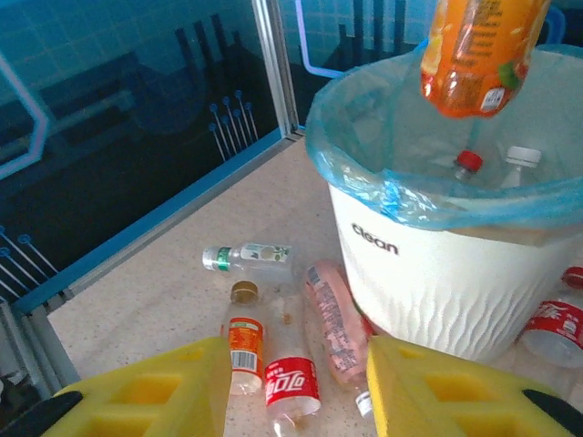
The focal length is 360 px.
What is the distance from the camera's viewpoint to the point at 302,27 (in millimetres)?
756

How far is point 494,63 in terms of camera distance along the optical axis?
20.1cm

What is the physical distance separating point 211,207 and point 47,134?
30.9 cm

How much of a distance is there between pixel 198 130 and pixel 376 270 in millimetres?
596

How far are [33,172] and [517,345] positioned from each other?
0.775 m

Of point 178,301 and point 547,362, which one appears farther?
point 178,301

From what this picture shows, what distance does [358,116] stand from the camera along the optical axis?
1.299 ft

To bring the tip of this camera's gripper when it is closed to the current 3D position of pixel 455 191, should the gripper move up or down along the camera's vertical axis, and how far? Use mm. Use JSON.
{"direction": "up", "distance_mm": 54}

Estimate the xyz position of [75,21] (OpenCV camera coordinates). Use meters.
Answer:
(-0.344, -0.317, 0.557)

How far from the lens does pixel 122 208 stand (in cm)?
73.8

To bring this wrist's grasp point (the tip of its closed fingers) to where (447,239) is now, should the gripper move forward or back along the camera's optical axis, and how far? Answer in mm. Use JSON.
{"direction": "forward", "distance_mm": 156}

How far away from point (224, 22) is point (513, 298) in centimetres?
72.5

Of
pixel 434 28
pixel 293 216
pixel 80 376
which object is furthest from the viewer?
pixel 293 216

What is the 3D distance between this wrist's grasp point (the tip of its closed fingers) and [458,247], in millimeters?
197

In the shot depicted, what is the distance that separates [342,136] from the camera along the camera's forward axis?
0.384 meters

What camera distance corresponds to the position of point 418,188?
0.232 m

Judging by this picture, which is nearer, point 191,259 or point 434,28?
point 434,28

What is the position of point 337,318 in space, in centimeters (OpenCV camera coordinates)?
(5.5, 11.9, 44.1)

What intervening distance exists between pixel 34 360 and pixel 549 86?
0.772 meters

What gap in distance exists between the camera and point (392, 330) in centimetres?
40.4

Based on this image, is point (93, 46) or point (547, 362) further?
point (93, 46)

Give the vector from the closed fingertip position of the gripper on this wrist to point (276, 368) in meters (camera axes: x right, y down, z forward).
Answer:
(-0.020, 0.134, 0.318)

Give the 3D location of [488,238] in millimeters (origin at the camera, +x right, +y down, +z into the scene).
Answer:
(131, 11, 238)

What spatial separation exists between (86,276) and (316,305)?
480 millimetres

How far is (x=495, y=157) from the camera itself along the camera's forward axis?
43.5 centimetres

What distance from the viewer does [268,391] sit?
400mm

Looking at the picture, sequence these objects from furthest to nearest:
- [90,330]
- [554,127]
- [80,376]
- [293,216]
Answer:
[293,216]
[90,330]
[80,376]
[554,127]
